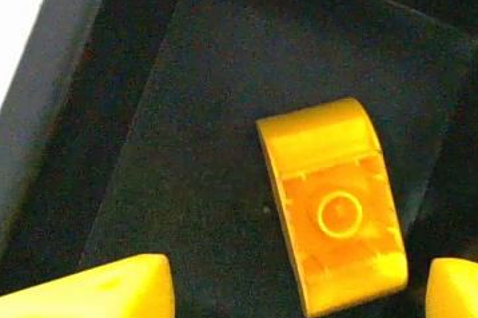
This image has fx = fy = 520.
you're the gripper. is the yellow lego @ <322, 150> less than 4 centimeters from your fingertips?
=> No
